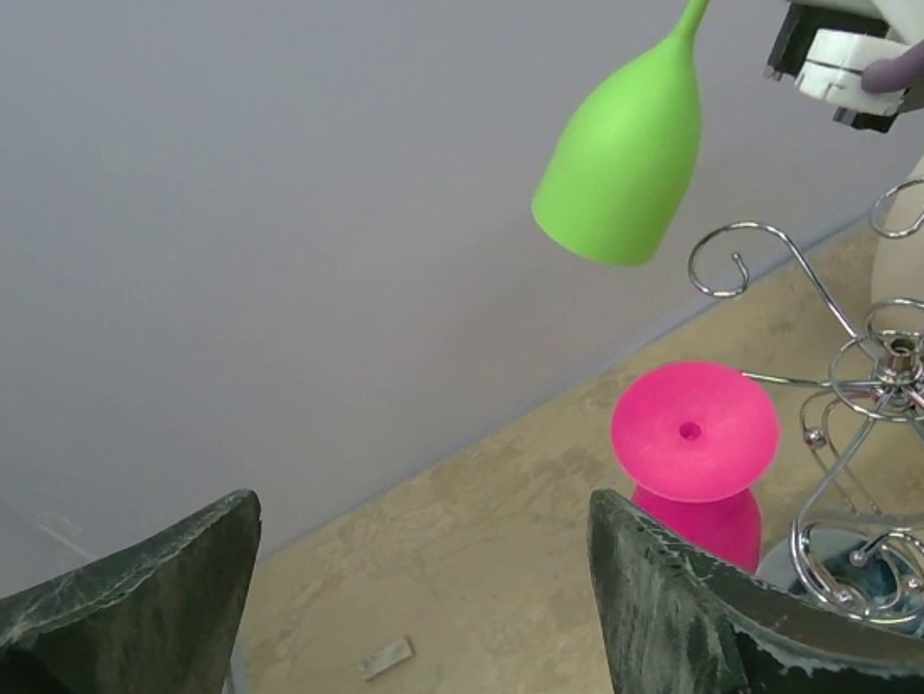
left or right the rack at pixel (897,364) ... Right
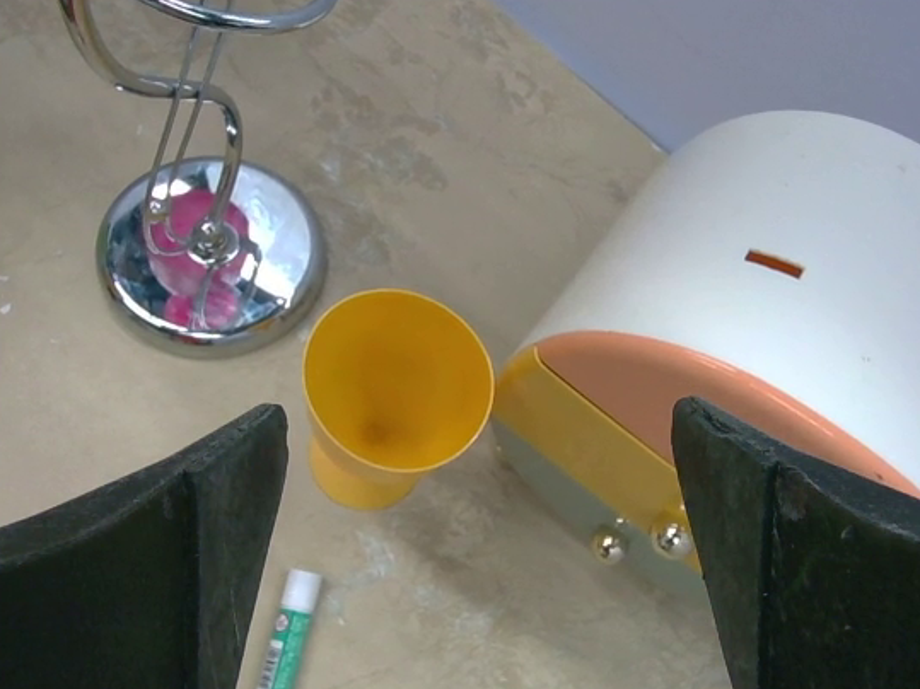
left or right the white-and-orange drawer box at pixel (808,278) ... Right
